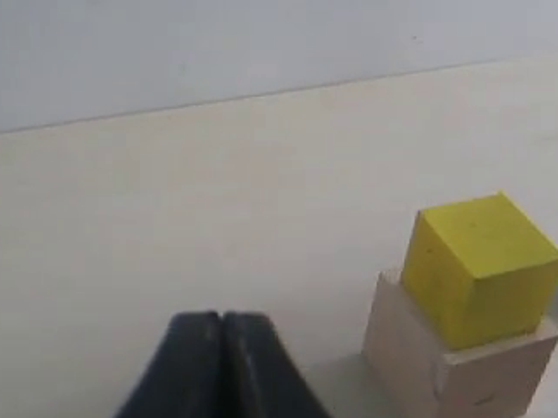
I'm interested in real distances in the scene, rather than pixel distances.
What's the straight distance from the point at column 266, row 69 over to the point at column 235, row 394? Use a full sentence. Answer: Taking depth into account, the point at column 266, row 69 and the point at column 235, row 394 are 74.6 centimeters apart.
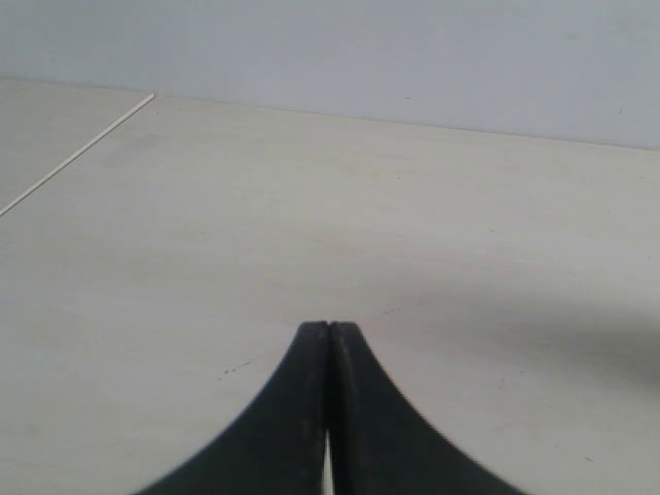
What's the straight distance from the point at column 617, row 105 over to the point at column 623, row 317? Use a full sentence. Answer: Taking depth into account, the point at column 617, row 105 and the point at column 623, row 317 are 33.2 centimeters apart.
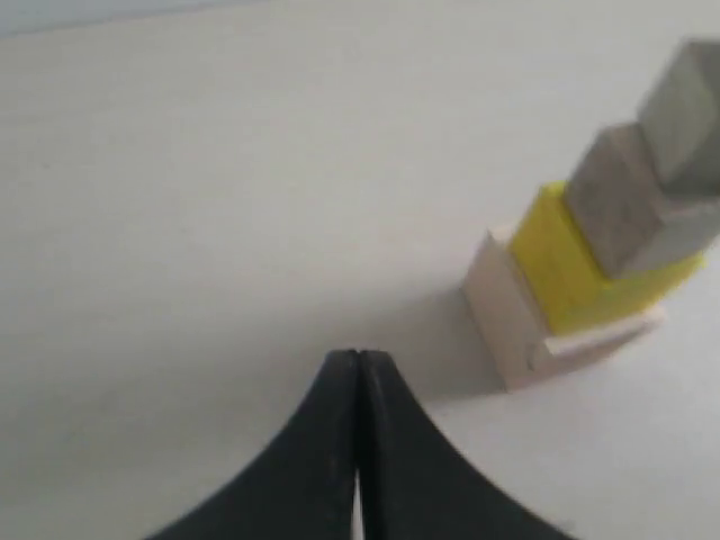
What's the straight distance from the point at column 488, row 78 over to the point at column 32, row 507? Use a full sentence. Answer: Taking depth into account, the point at column 488, row 78 and the point at column 32, row 507 are 47.5 centimeters apart.
